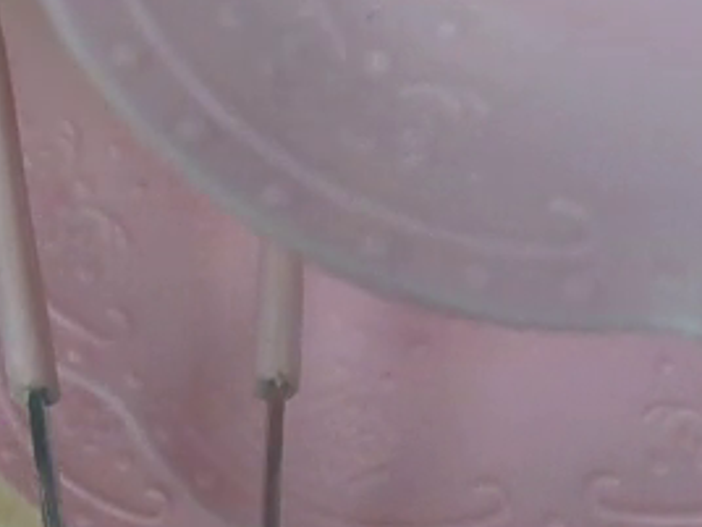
- Judging by depth only, is the point at (519,313) nearer to the viewer than the point at (72,132)?
- Yes
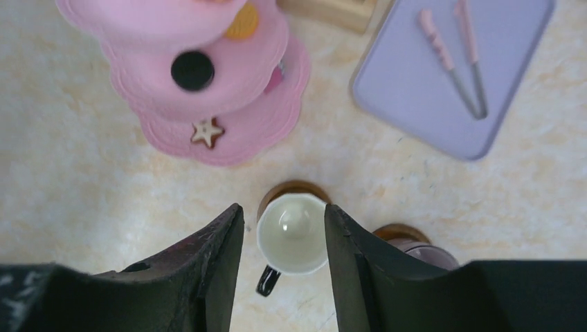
- Judging by depth only, is the tray at (516,62) nearer to the viewer than the mug at (293,234)?
- No
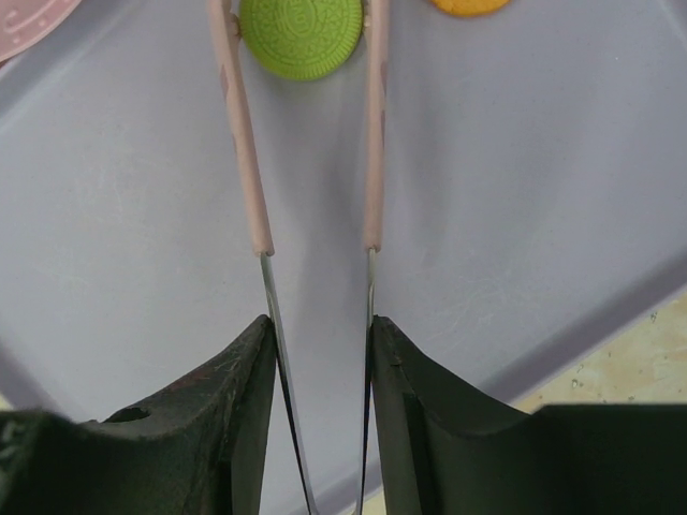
- Judging by depth only, is the lilac tray at (549,215) nearer to the viewer than the point at (209,396)?
- No
